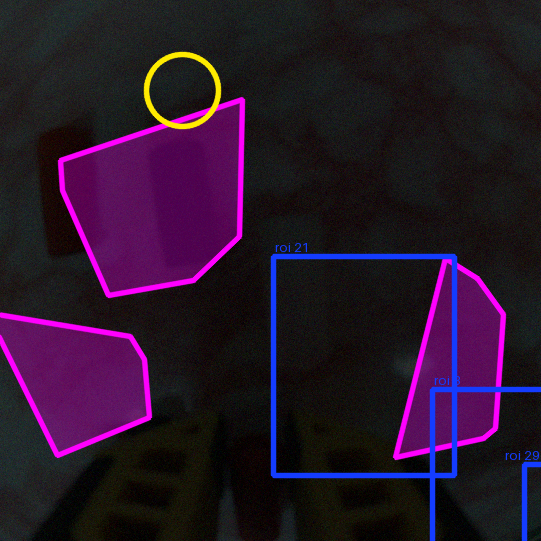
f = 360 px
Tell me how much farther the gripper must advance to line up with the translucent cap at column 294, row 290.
0.013m

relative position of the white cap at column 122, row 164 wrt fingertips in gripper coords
left: 0.039m / up: 0.066m / forward: 0.033m

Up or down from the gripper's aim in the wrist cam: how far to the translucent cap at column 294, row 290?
up: 0.039m

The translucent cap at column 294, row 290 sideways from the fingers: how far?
right: 0.007m

